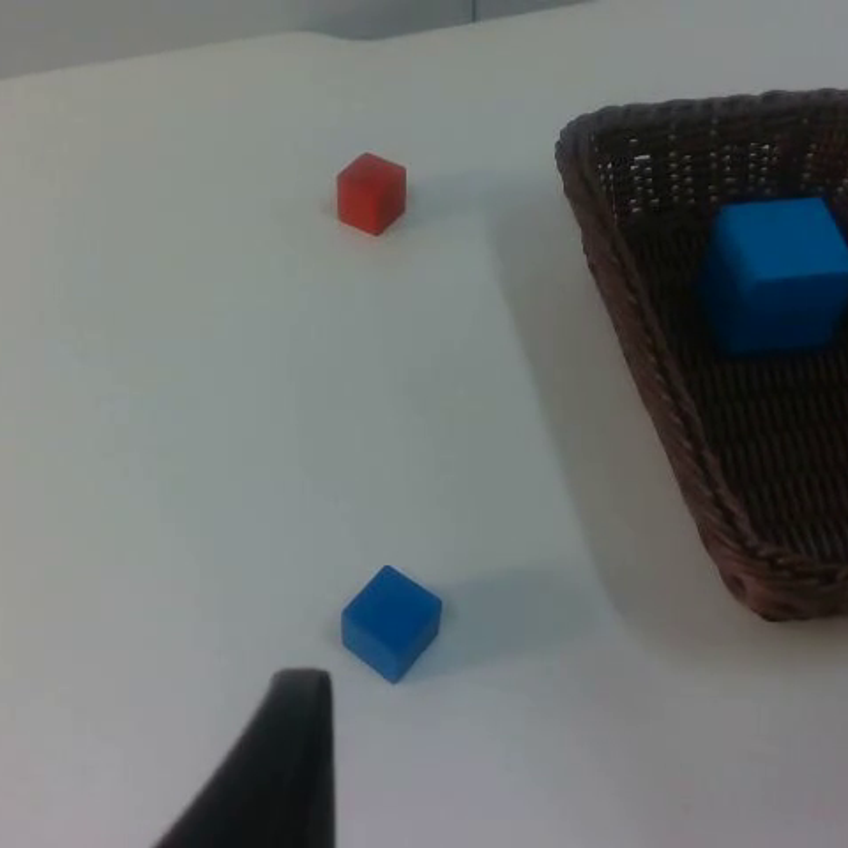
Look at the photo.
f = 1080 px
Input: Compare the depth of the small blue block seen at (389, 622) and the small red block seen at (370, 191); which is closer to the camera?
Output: the small blue block
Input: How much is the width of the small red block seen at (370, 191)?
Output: 38 millimetres
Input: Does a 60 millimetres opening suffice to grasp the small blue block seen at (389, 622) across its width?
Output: yes
